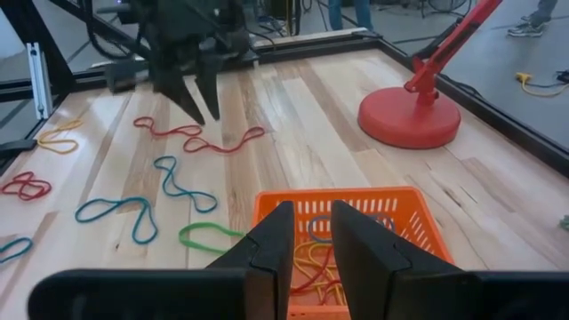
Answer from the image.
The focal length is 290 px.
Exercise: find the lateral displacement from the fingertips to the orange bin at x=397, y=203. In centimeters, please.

9.6 to the right

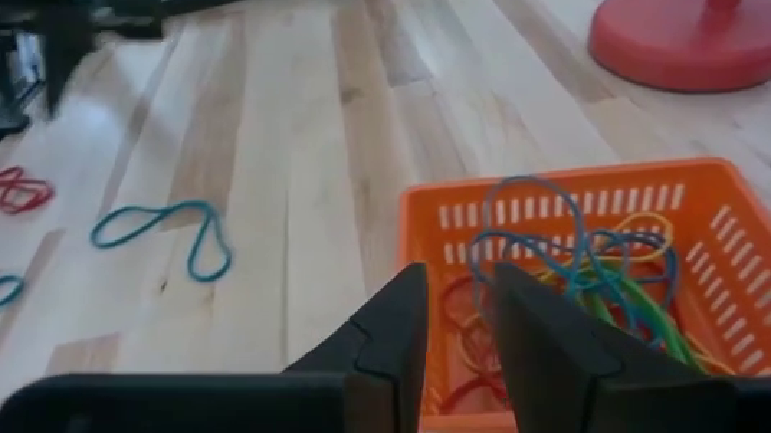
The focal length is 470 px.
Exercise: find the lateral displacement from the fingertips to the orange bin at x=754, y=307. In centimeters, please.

12.8 to the right

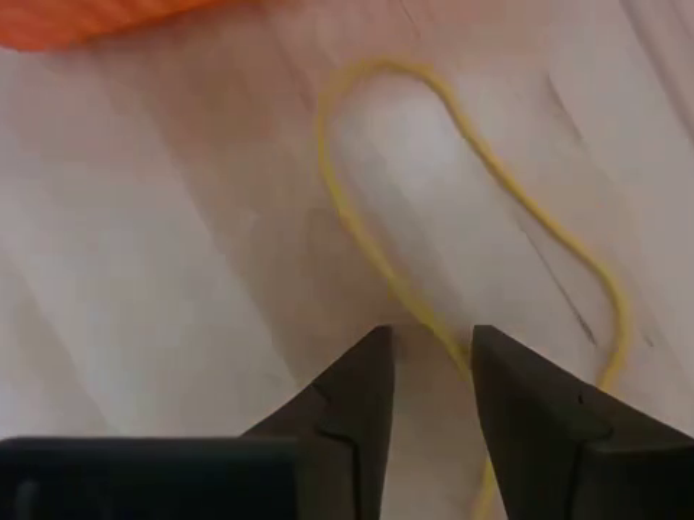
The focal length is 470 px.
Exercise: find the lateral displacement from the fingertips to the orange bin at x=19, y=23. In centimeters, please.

8.4 to the left

